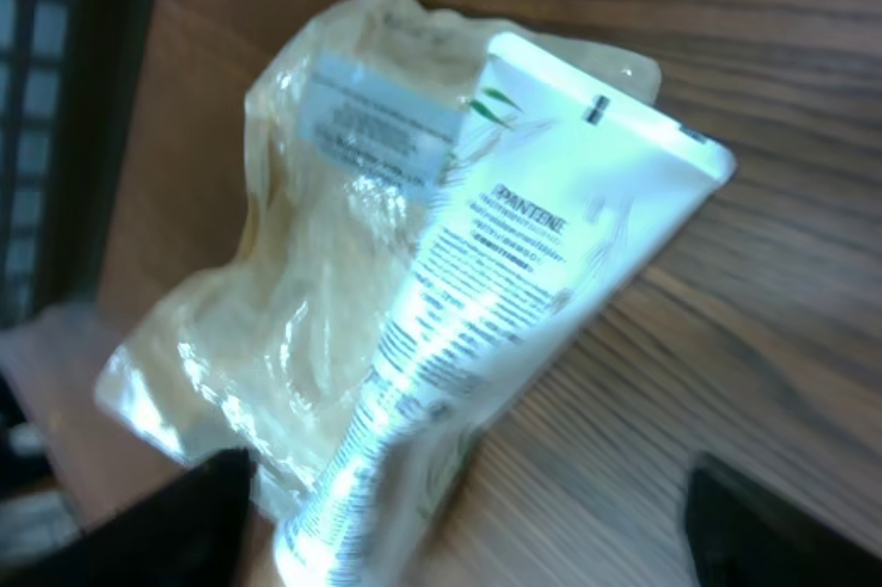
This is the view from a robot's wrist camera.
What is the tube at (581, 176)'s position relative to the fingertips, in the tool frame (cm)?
3.1 cm right, 3.4 cm up, 7.5 cm forward.

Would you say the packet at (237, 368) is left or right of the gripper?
Left.

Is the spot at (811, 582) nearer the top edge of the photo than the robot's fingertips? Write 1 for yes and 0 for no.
0.

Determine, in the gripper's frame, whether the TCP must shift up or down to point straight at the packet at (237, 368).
Down.

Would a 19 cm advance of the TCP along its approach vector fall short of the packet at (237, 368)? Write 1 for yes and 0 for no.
0

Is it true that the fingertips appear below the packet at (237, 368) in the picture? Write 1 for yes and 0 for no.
1.

